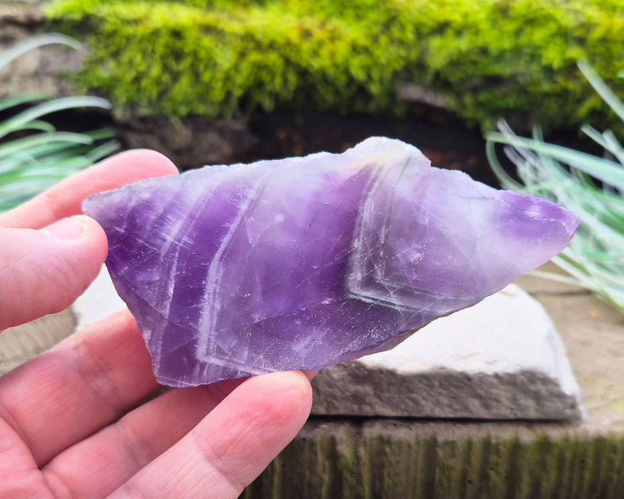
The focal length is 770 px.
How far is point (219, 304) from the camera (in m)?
0.20
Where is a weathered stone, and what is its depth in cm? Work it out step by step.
Location: (462, 369)
Opposite edges: (314, 390), (565, 354)
Apparent size = √((565 - 314)² + (390 - 354)²) = 254 px
True size ≈ 7.8 cm
Distance from the camera = focal length · true size / apparent size = 770 · 7.8 / 254 = 23.6 cm
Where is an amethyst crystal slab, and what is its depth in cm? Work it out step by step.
Location: (312, 257)
Opposite edges: (113, 279), (574, 223)
Apparent size = √((574 - 113)² + (279 - 223)²) = 464 px
True size ≈ 11.8 cm
Distance from the camera = focal length · true size / apparent size = 770 · 11.8 / 464 = 19.6 cm
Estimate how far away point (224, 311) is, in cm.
19.6
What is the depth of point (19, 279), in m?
0.18
